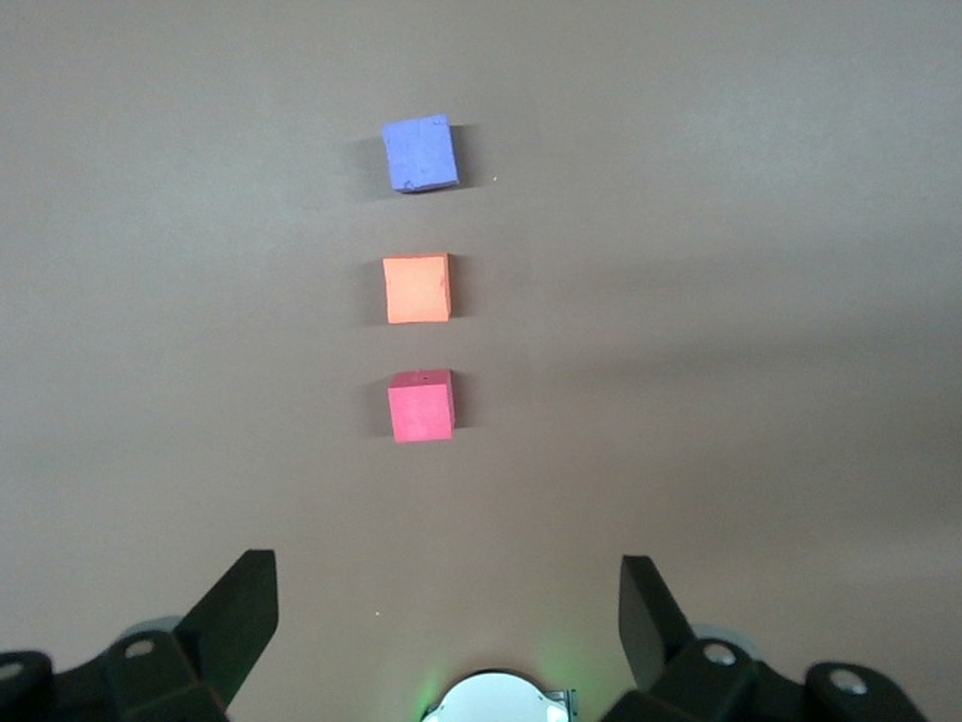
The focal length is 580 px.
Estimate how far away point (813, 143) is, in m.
0.589
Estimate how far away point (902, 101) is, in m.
0.580
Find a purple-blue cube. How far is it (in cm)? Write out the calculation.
Location: (421, 154)
Opposite edges: (415, 119), (427, 191)
Span in the image = √((427 − 415)² + (191 − 119)²) = 73 px
True span ≈ 6.3 cm
Distance = focal length × true span ÷ span in the image = 580 × 6.3 ÷ 73 = 50.1 cm
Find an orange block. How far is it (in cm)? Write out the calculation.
Location: (418, 288)
Opposite edges: (415, 254), (419, 322)
Span in the image = √((419 − 415)² + (322 − 254)²) = 68 px
True span ≈ 6.5 cm
Distance = focal length × true span ÷ span in the image = 580 × 6.5 ÷ 68 = 55.4 cm
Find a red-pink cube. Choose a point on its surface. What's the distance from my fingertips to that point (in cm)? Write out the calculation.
Where the fingertips would meet: at (449, 587), depth ≈ 16.4 cm
Red-pink cube: at (421, 406), depth ≈ 59.5 cm
Ahead = object depth − fingertip depth = 59.5 − 16.4 = 43.1 cm
Right of the fingertips ≈ -5.5 cm
Down from the fingertips ≈ -2.2 cm
Distance = √(ahead² + right² + down²) = √(43.1² + (-5.5)² + (-2.2)²) = 43.5 cm
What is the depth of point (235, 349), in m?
0.638
